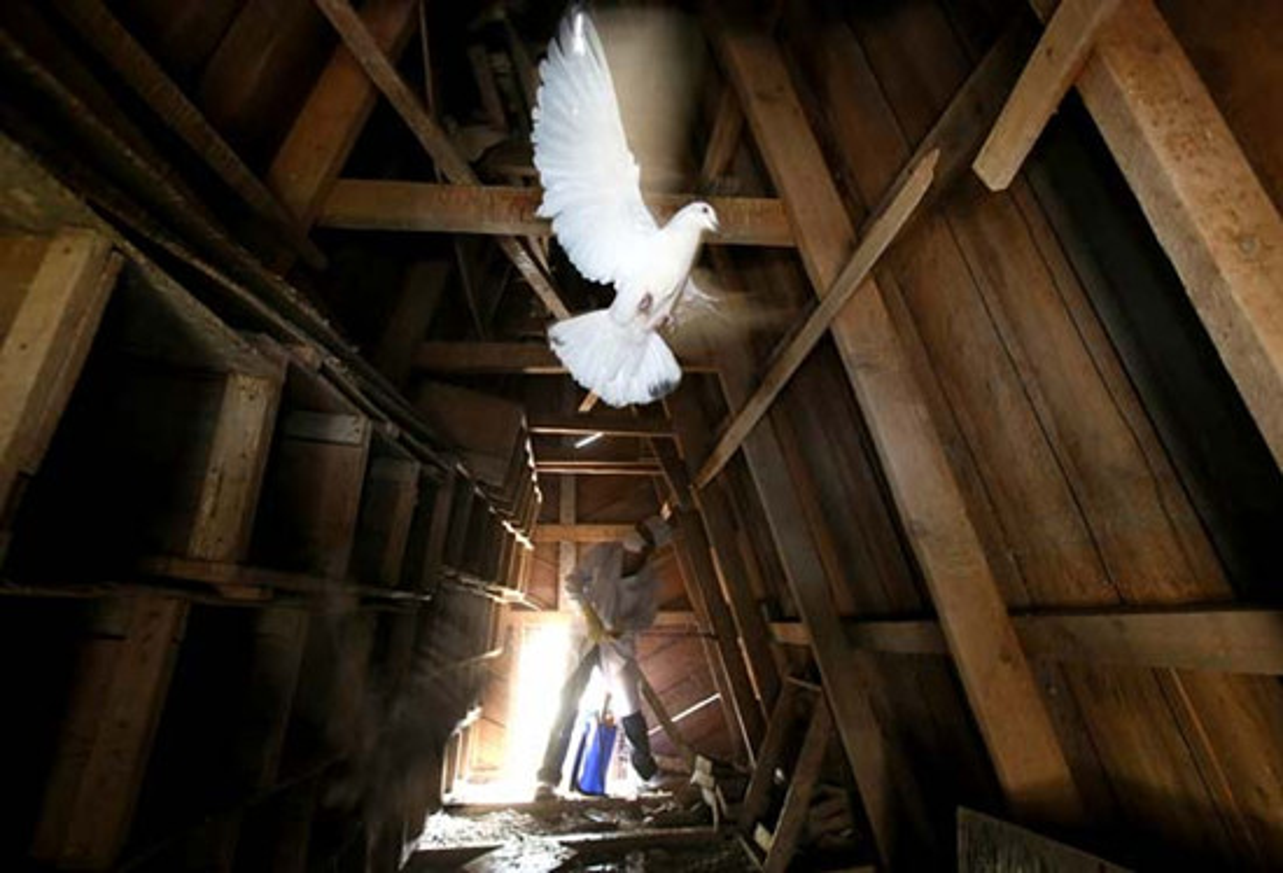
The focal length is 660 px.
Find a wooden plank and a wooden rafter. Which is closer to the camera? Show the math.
Wooden plank: pixel (908, 444), depth ≈ 175.0 cm
Wooden rafter: pixel (519, 208), depth ≈ 214.7 cm
Comparison: 175.0 < 214.7
Answer: wooden plank
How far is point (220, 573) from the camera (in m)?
1.421
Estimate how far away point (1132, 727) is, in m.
1.559
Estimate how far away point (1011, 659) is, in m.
1.618
